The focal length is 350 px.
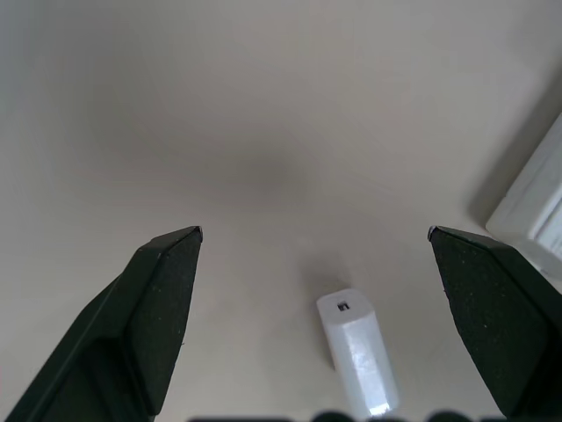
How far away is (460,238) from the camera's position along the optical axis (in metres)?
0.087

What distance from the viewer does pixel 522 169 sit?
0.171 meters

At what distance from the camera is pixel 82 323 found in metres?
0.059

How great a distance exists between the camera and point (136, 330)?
0.198 ft

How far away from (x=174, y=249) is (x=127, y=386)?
29 millimetres

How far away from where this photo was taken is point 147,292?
64 millimetres

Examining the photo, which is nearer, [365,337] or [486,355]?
[486,355]

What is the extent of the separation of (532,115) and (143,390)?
8.03 inches

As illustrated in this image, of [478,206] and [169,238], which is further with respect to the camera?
[478,206]

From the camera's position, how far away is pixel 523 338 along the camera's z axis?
63mm

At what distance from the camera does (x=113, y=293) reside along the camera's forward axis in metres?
0.064

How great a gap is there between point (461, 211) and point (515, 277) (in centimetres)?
11.2

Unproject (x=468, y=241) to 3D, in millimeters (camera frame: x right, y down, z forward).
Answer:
(45, 7, 83)

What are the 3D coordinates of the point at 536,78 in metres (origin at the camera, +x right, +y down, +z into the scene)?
(0.128, -0.068, 0.172)

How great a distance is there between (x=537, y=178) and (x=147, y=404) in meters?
0.183

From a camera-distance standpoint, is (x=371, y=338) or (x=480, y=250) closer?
(x=480, y=250)

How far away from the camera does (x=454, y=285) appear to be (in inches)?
3.52

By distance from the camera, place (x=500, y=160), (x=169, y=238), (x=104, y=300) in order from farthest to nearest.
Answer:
1. (x=500, y=160)
2. (x=169, y=238)
3. (x=104, y=300)

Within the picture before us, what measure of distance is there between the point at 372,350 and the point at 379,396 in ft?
0.065

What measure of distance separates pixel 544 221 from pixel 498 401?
10.9 centimetres

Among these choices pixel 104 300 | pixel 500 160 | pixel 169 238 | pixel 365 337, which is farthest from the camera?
pixel 500 160

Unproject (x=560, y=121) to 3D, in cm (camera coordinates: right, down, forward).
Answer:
(13.8, -4.5, 16.9)

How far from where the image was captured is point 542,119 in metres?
0.172
